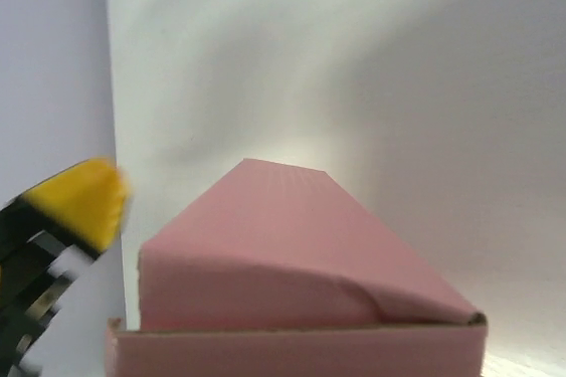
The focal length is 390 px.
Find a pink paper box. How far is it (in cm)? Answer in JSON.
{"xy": [300, 337], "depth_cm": 4.9}
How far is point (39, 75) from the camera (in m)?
0.575
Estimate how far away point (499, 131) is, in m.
0.157
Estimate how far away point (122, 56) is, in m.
0.574
